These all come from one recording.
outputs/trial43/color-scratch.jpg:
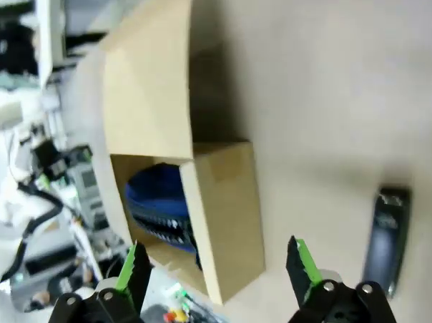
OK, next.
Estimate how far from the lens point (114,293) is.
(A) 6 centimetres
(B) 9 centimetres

B

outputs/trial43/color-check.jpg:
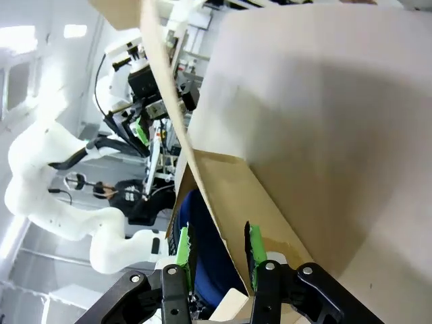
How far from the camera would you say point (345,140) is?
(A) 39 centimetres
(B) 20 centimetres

B

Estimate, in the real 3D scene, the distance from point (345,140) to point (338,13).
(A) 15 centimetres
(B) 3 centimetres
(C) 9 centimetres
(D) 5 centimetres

A

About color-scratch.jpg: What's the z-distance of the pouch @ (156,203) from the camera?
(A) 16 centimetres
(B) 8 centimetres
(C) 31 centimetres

C

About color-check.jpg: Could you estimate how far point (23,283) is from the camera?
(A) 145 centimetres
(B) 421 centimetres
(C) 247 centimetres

C

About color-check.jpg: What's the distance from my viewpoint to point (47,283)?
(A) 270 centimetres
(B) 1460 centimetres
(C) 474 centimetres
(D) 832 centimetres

A

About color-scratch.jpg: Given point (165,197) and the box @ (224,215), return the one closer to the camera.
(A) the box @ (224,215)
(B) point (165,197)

A

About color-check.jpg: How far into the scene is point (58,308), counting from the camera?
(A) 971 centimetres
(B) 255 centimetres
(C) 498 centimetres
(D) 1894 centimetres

B

